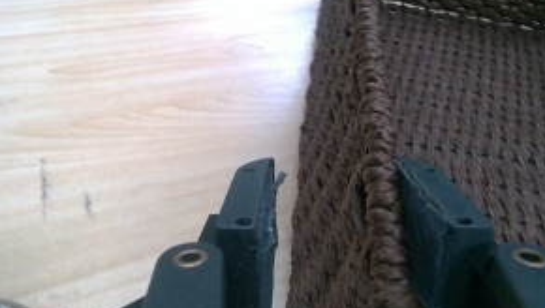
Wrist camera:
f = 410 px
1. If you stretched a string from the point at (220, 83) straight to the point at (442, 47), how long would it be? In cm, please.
about 19.6 centimeters
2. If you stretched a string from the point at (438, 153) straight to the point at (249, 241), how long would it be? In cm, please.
about 22.3 centimeters
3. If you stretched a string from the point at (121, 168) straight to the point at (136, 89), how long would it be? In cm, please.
about 7.0 centimeters
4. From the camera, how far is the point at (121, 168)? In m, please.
about 0.242 meters
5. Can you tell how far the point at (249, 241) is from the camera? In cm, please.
about 7.6 centimeters
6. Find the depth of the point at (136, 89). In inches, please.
about 11.3 inches
